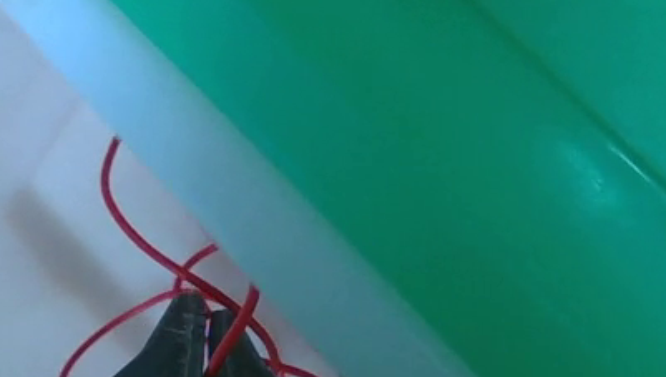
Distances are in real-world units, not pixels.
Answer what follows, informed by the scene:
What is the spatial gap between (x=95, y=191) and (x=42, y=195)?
0.017 m

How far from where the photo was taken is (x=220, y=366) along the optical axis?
10.4cm

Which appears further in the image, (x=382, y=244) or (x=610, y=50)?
(x=610, y=50)

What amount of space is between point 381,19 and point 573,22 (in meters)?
0.049

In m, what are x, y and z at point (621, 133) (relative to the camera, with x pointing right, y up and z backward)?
(0.046, 0.009, -0.127)

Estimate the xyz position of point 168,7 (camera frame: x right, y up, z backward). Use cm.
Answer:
(-1.5, 1.6, -6.4)

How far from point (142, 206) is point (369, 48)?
0.103 metres

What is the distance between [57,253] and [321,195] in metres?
0.137

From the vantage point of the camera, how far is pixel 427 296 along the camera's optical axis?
64 millimetres

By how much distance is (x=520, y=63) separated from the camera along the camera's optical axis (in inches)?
4.89

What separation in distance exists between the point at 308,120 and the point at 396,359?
0.077ft

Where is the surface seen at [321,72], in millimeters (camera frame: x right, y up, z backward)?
(-1, 10, -62)

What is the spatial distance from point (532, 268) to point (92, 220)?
13.3 cm

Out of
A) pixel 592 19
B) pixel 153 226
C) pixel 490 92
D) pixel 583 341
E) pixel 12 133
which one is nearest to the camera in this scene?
pixel 583 341

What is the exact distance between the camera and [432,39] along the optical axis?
0.326 ft

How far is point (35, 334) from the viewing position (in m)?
0.167

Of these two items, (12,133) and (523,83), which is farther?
(12,133)

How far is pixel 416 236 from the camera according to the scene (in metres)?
0.063

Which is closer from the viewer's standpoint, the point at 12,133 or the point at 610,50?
the point at 610,50

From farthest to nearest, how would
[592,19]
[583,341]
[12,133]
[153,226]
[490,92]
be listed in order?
[153,226] > [12,133] > [592,19] > [490,92] > [583,341]

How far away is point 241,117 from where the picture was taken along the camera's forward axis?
2.55 inches

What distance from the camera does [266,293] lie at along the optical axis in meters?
0.071

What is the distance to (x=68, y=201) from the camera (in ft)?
0.573
